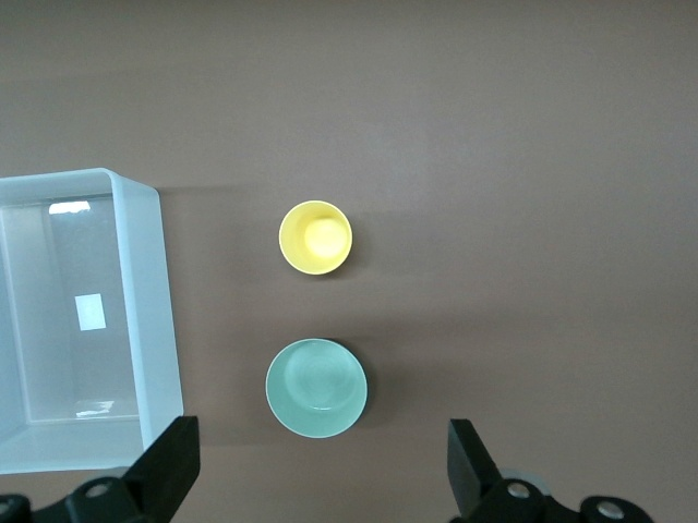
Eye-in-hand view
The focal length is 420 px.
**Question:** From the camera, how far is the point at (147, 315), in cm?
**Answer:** 47.8 centimetres

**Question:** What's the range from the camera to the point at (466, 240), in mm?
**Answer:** 509 millimetres

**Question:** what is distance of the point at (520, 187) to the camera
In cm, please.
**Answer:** 49.5 centimetres

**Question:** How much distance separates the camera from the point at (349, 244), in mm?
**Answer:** 478 millimetres

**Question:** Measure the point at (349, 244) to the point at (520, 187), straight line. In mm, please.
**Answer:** 213 millimetres

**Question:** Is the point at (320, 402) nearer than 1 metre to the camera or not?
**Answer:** yes

